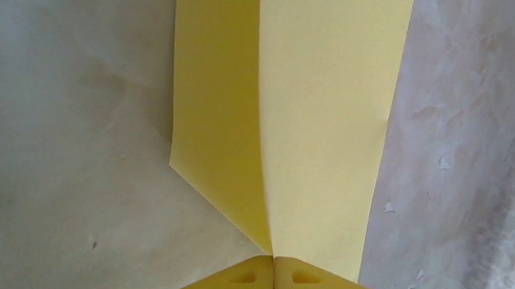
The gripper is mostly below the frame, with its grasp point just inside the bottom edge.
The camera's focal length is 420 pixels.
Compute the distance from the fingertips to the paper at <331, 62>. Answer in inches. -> 2.4 inches
